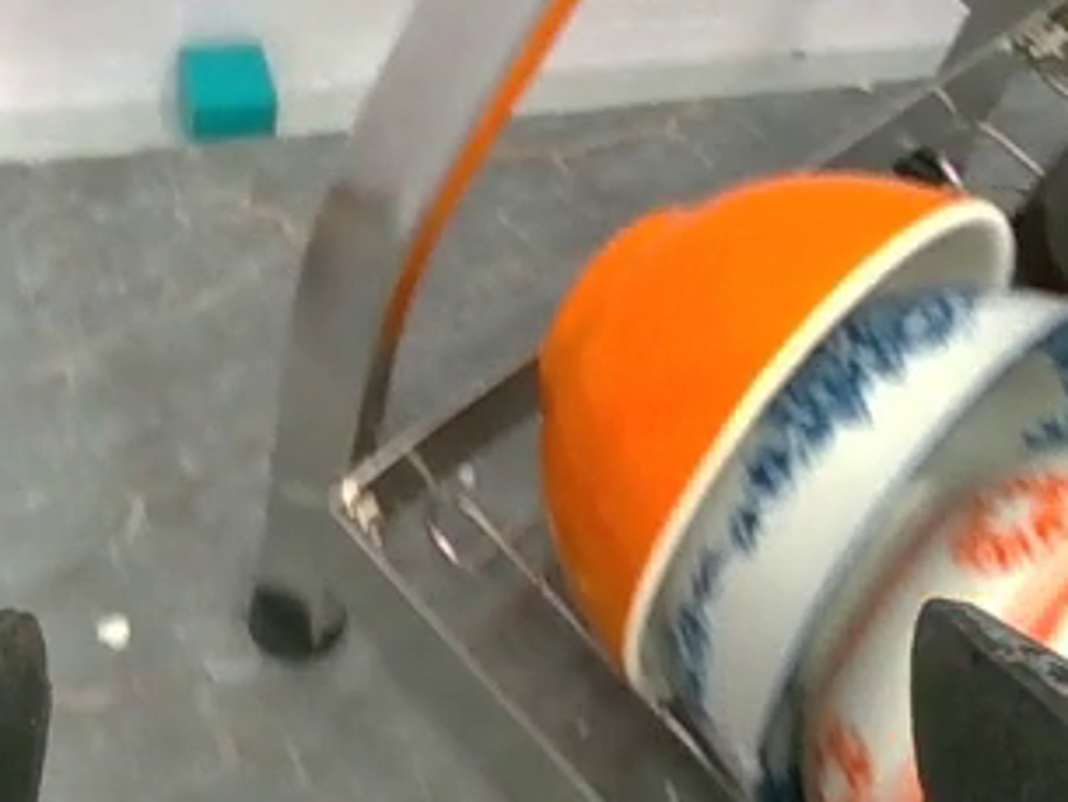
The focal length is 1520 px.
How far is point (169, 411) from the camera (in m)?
0.389
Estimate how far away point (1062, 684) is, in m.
0.116
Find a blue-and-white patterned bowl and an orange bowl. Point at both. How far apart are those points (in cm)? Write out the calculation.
Blue-and-white patterned bowl: at (947, 379), depth ≈ 25.5 cm
Orange bowl: at (723, 285), depth ≈ 27.1 cm
Gap across the image ≈ 4.0 cm
Depth gap = 27.1 − 25.5 = 1.6 cm
Distance = √(gap across the image² + depth gap²) = √(4.0² + 1.6²) = 4.3 cm
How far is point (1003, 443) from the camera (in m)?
0.285
